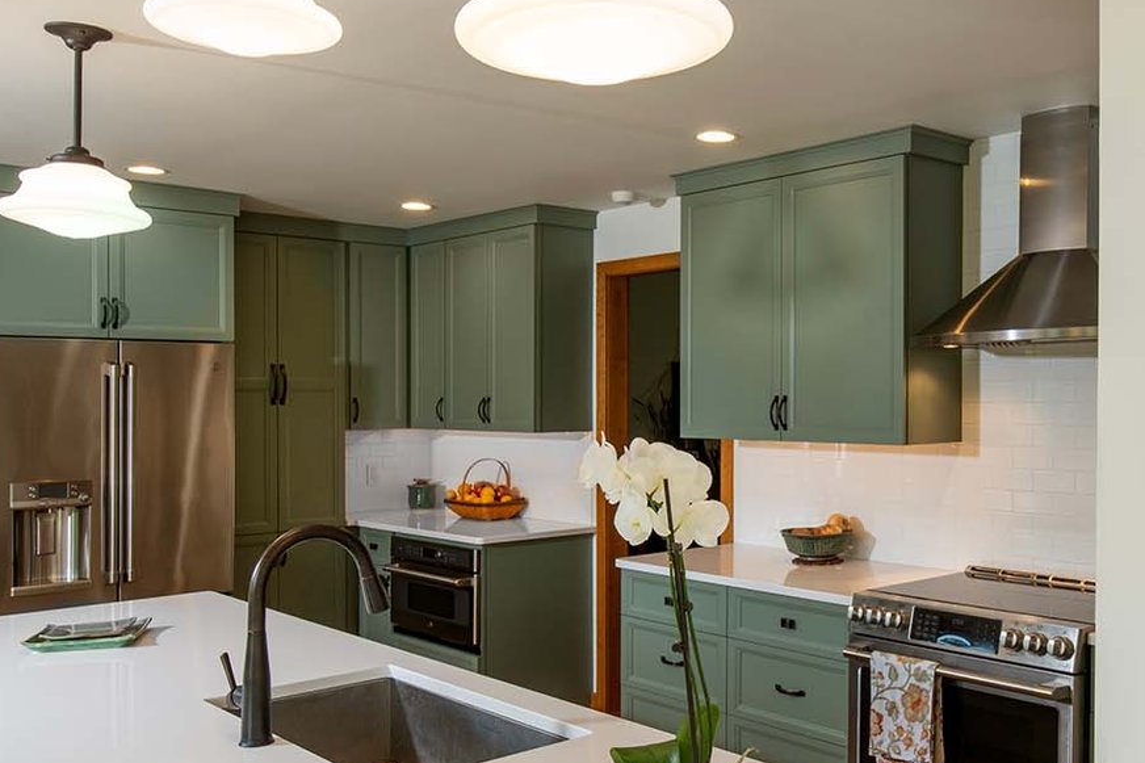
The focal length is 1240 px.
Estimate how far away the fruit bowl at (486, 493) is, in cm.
568.8
